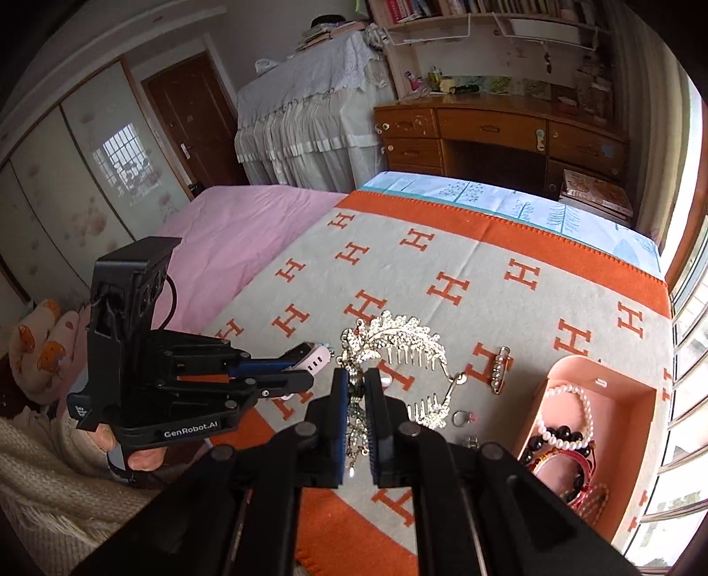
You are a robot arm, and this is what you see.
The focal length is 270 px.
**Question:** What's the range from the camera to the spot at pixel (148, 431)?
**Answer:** 100 millimetres or so.

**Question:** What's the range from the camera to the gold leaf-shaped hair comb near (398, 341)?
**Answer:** 135 millimetres or so.

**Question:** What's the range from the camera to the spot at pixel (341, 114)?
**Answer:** 1159 millimetres or so.

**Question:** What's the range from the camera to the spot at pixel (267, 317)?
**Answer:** 398 millimetres or so.

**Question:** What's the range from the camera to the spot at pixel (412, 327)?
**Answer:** 142 millimetres or so.

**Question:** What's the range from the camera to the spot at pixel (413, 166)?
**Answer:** 1245 millimetres or so.

